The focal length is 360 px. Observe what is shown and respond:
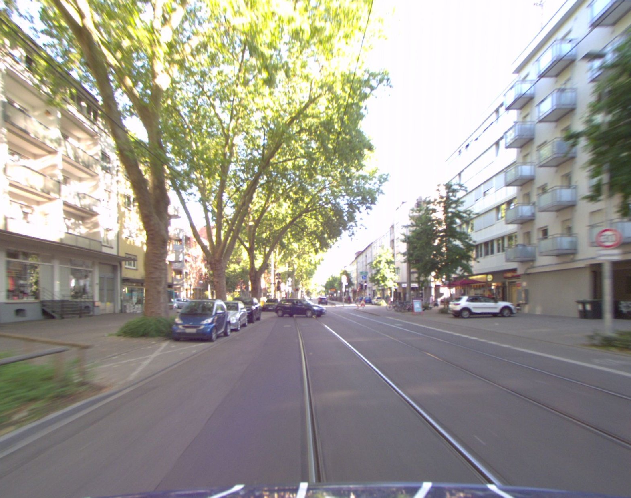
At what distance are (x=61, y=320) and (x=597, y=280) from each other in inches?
1221

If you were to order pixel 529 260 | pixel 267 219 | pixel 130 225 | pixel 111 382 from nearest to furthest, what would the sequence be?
pixel 111 382, pixel 529 260, pixel 130 225, pixel 267 219

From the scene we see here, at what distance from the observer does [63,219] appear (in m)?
26.0

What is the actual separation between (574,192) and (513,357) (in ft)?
54.4

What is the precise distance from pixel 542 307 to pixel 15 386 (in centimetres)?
2795

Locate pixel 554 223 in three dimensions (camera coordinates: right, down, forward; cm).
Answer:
(1490, -139, 2379)

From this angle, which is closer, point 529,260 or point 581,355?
point 581,355

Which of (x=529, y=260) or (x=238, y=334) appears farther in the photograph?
(x=529, y=260)

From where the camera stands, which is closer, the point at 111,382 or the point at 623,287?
the point at 111,382

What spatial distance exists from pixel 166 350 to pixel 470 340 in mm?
10688

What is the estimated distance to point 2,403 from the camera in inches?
179

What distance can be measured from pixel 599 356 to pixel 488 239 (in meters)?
24.0

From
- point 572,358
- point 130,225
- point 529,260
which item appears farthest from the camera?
point 130,225

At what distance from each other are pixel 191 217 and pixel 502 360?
21.2m

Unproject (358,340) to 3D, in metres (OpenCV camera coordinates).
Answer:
(1.56, 3.40, 13.19)

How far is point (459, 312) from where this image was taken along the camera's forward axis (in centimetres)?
2365

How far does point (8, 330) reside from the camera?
634 inches

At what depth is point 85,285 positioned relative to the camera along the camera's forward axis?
2720 centimetres

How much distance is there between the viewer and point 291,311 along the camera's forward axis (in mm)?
27630

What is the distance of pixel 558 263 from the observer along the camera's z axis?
2308 centimetres

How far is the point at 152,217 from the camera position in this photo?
1360 cm

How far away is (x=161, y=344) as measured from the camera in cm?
1233

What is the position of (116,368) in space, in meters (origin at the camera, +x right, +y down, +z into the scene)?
(-4.82, 2.91, 8.35)
